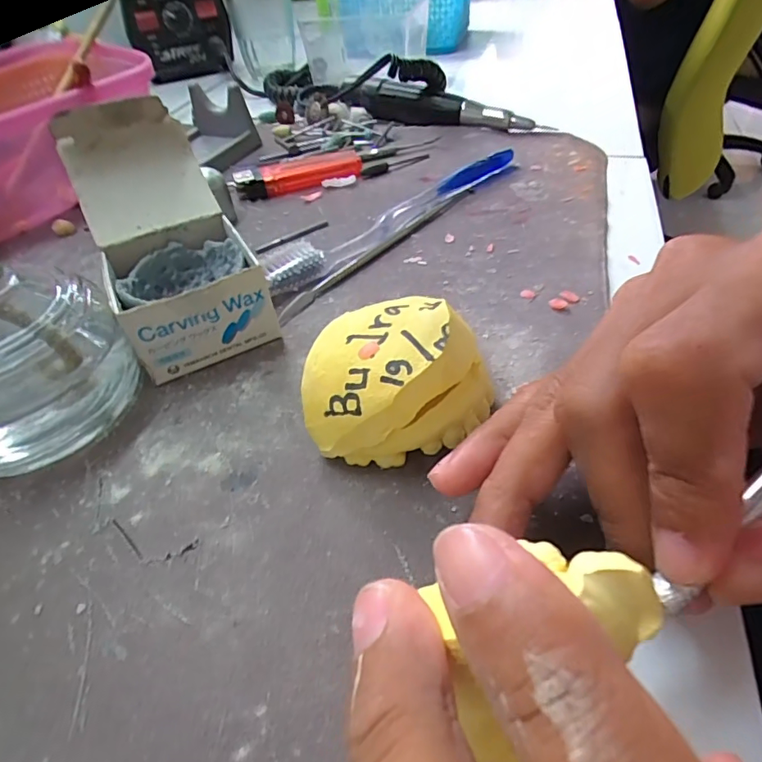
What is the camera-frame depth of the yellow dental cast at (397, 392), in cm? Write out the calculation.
Edges: (300, 386), (493, 386)
Real span across the view ≈ 6.3 cm
Span in the image = 493 - 300 = 193 px
Focal length ≈ 510 px
Depth = focal length × real span / span in the image = 510 × 6.3 / 193 = 16.6 cm
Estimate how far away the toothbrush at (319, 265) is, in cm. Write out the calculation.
Edges: (266, 274), (513, 163)
Real span across the view ≈ 14.6 cm
Span in the image = √((513 - 266)² + (274 - 163)²) = 271 px
Depth = focal length × real span / span in the image = 510 × 14.6 / 271 = 27.5 cm
